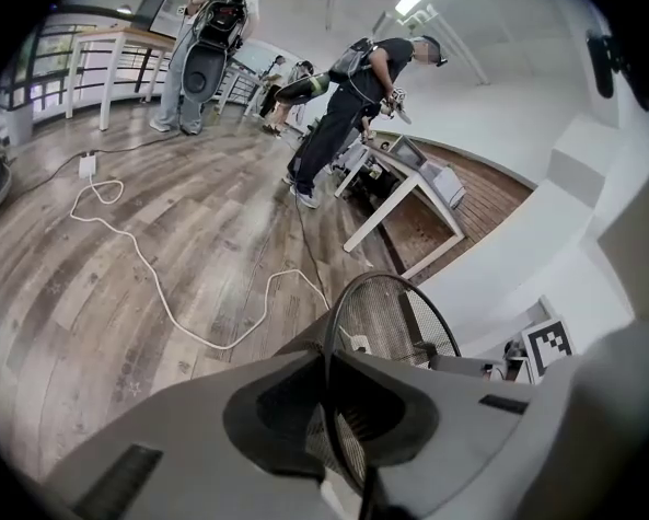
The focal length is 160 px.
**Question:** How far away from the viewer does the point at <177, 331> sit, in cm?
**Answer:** about 36.5cm

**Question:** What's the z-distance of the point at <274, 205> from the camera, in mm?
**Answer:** about 1097mm

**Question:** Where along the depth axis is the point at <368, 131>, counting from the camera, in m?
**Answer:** about 2.470m

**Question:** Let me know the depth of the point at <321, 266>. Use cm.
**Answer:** about 97.1cm

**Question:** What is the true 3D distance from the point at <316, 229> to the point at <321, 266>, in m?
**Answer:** about 0.378m

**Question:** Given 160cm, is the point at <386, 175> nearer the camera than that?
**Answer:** no

